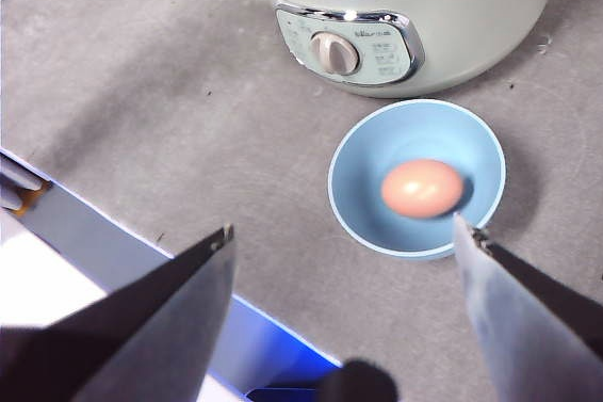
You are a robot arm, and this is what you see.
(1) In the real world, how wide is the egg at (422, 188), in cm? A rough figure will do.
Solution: 6 cm
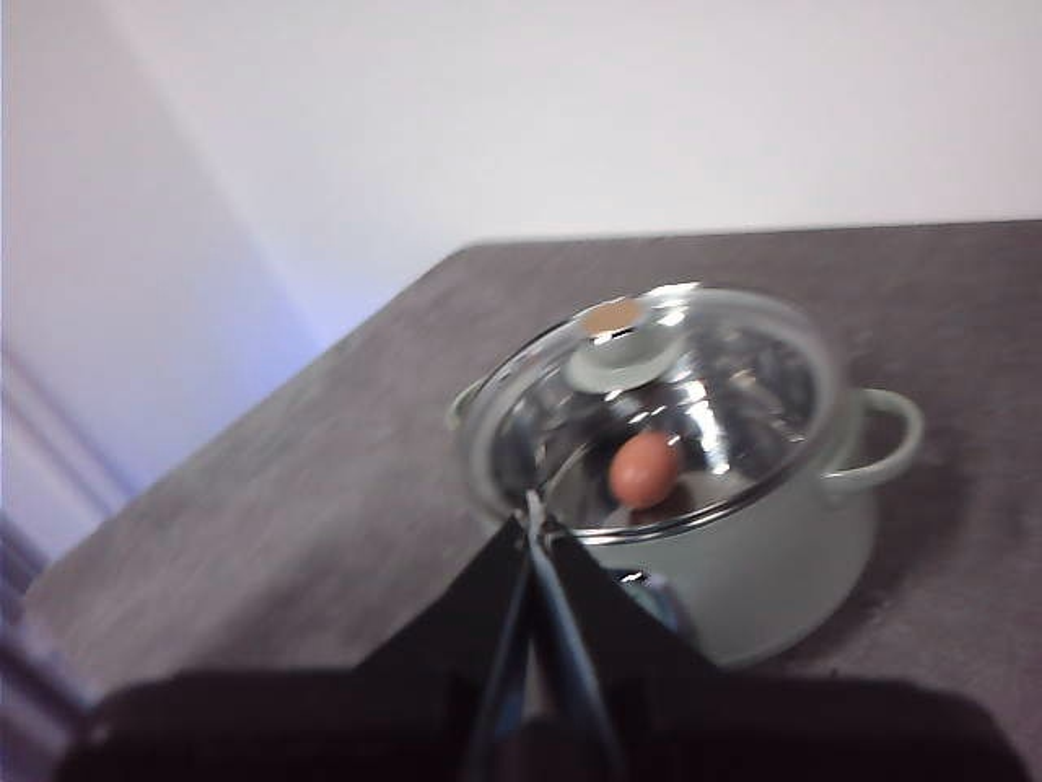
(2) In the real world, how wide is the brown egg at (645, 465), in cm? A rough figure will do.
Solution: 4 cm
